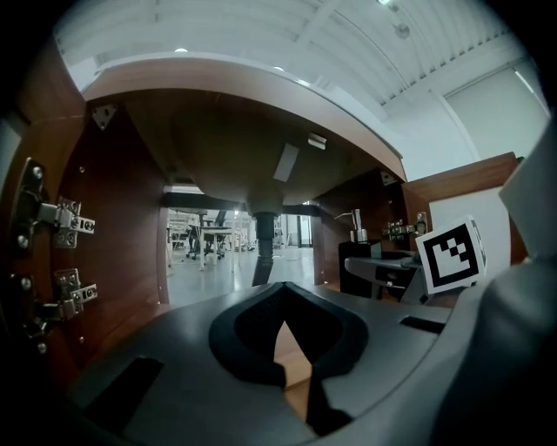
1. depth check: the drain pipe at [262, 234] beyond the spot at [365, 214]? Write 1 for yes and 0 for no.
0
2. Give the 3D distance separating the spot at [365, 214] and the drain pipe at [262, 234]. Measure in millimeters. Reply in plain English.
Straight-line distance, the spot at [365, 214] to the drain pipe at [262, 234]: 301 millimeters.
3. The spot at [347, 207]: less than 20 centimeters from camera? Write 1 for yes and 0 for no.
0
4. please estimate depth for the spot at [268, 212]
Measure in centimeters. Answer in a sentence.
The spot at [268, 212] is at a depth of 26.3 centimeters.
